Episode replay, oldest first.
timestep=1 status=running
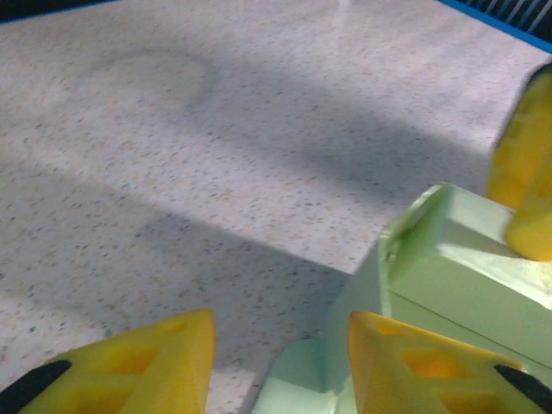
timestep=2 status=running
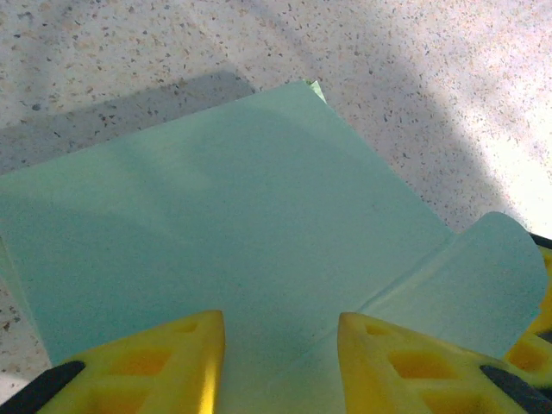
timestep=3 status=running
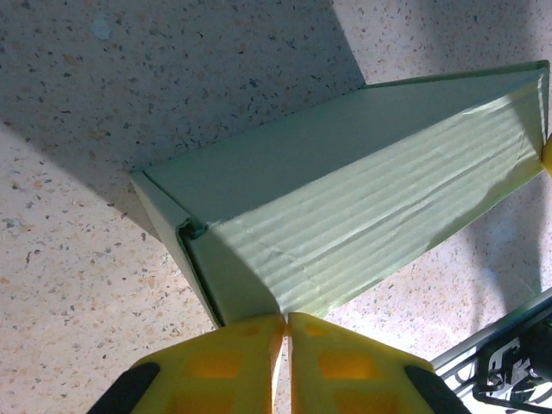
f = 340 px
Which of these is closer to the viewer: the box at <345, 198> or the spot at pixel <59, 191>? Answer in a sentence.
The box at <345, 198> is closer.
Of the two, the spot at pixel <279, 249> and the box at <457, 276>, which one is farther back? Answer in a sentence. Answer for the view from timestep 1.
The spot at pixel <279, 249> is the more distant one.
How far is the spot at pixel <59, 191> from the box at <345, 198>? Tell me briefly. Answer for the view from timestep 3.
5.0 in
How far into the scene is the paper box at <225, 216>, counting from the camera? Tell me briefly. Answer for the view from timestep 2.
4.9 in or so.
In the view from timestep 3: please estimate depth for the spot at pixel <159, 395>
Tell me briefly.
Close to 2.1 in.
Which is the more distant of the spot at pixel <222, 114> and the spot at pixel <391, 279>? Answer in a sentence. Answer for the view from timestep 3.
That would be the spot at pixel <391, 279>.
